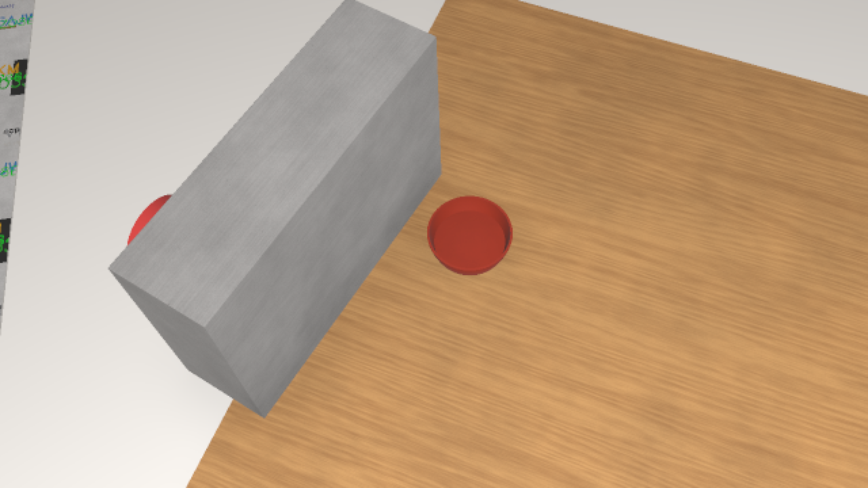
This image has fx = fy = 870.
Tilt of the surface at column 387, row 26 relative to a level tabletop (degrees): 0 degrees
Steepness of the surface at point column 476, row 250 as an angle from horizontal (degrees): 0 degrees
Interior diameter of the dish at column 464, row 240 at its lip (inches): 2.1 inches
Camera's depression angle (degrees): 61 degrees
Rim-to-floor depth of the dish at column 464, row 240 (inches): 0.5 inches
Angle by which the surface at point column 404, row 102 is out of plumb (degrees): 0 degrees
